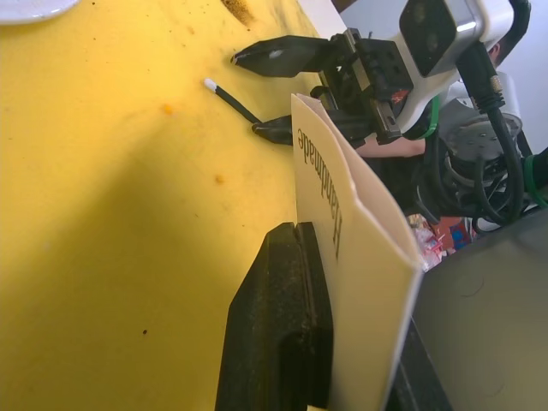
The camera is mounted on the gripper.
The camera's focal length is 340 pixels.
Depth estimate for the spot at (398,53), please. around 20.9 centimetres
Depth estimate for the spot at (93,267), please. around 9.6 centimetres
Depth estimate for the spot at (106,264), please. around 9.9 centimetres
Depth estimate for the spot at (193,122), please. around 15.2 centimetres
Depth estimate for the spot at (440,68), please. around 18.3 centimetres
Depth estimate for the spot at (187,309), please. around 11.6 centimetres
